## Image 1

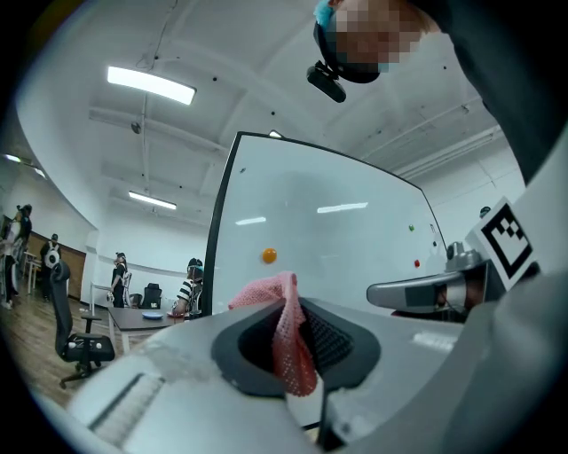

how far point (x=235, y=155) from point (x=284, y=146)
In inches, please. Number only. 6.9
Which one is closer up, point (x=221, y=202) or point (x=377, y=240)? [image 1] point (x=221, y=202)
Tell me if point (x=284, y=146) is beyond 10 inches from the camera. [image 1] Yep.
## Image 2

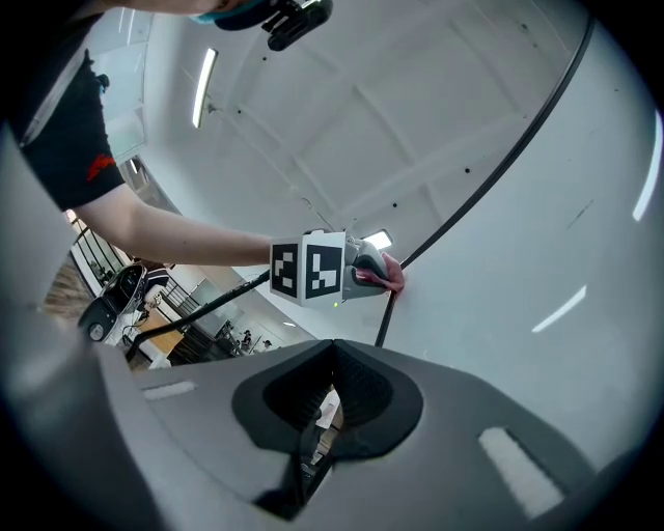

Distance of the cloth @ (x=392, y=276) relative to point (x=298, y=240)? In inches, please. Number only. 7.6
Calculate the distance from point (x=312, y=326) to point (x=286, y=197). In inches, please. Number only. 112.9
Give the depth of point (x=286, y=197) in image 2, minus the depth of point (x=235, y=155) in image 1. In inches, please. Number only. 87.6
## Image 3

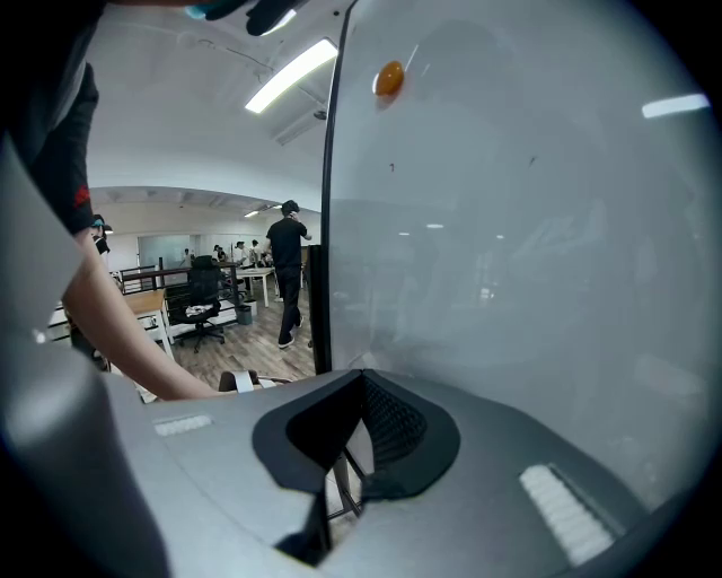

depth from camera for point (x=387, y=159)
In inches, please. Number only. 3.7
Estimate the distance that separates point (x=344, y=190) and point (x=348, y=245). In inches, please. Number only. 2.0
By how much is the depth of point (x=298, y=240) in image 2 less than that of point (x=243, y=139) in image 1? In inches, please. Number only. 10.2
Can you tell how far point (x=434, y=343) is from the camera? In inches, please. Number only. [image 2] 4.6
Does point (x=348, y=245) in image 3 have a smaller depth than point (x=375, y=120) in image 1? Yep.
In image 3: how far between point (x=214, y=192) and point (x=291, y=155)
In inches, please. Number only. 68.4
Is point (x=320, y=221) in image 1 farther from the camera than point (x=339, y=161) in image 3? Yep.
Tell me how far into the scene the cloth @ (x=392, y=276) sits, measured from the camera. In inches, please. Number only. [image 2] 10.5
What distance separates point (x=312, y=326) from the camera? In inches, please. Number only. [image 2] 141.7
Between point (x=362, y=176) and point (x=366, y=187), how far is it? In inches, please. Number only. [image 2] 6.2
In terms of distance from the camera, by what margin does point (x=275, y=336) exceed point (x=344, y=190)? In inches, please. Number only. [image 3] 85.8
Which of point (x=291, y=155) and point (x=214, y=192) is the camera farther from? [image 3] point (x=291, y=155)
